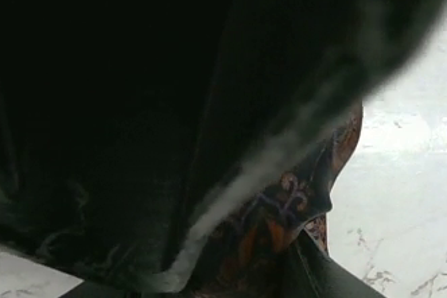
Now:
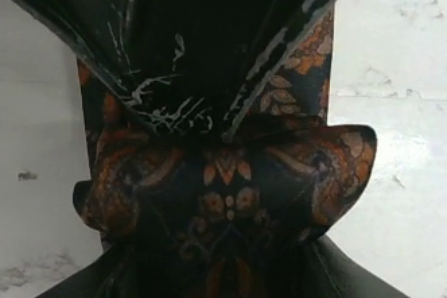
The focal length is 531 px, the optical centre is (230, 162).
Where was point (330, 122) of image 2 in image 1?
hidden
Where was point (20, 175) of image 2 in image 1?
hidden
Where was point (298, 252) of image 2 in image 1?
on the gripper
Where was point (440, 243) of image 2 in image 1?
out of view
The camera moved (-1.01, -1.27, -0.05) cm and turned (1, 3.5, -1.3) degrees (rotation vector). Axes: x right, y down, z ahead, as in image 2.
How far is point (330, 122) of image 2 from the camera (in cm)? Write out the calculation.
In image 1: hidden, so can't triangulate
Depth by eye ~ 15.7 cm
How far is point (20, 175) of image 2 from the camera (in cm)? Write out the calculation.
In image 1: hidden, so can't triangulate
Depth by eye ~ 15.0 cm
